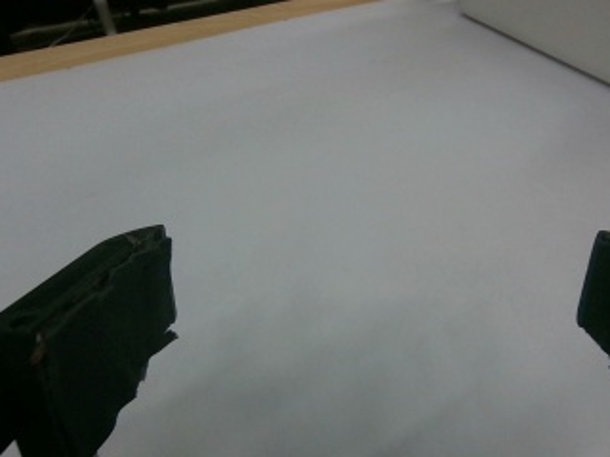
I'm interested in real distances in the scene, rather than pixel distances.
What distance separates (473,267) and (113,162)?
22.2 centimetres

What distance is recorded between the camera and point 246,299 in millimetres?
197

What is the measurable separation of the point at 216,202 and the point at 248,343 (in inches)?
3.57

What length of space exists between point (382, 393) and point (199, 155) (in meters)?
0.183

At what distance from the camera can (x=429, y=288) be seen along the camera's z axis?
199mm

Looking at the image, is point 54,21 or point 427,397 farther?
point 54,21

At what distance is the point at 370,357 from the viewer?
0.176 meters

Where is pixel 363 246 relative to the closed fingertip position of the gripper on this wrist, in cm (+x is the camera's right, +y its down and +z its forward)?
(1.2, 0.2, 10.5)

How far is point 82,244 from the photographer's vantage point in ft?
0.723

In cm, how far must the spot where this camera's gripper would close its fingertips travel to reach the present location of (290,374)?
8.4

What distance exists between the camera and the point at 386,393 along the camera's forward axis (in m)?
0.166

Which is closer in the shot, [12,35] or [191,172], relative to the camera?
[191,172]

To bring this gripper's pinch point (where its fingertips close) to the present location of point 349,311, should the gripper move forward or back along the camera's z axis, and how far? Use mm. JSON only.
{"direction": "forward", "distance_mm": 79}

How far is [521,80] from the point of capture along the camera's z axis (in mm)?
331

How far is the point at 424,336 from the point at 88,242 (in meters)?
0.174

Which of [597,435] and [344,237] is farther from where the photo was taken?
[344,237]

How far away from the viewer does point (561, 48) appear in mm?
345

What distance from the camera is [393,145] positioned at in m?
0.274

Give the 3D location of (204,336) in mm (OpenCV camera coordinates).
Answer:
(-43, 47, 185)

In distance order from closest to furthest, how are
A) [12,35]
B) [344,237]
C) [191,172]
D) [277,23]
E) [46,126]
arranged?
[344,237] < [191,172] < [46,126] < [277,23] < [12,35]

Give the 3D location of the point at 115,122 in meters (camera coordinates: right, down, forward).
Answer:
(-0.129, -0.073, 0.294)

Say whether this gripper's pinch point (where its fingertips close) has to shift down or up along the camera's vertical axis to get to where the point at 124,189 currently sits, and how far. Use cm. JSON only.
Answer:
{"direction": "up", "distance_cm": 3.0}

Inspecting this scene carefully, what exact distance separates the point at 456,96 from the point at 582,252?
0.527ft

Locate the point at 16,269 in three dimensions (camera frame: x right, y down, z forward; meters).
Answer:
(-0.139, 0.020, 0.210)

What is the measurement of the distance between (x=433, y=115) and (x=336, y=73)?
0.092 metres

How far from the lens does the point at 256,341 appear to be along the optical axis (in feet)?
0.599

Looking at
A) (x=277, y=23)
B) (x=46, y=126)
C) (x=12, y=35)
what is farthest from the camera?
(x=12, y=35)
